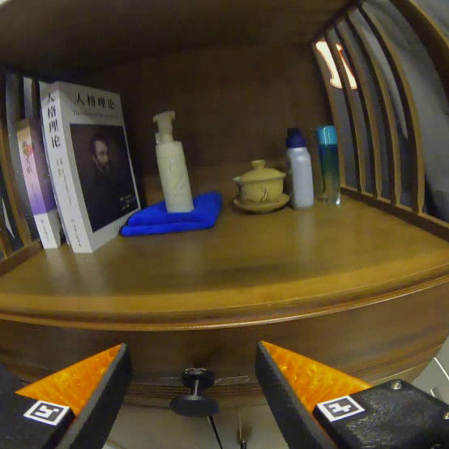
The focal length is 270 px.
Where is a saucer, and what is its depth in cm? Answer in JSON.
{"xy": [258, 207], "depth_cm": 36.1}
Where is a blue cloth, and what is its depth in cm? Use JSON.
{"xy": [151, 222], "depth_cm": 36.2}
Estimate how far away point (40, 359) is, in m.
0.203
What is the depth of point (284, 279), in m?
0.192
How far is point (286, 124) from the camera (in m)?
0.421
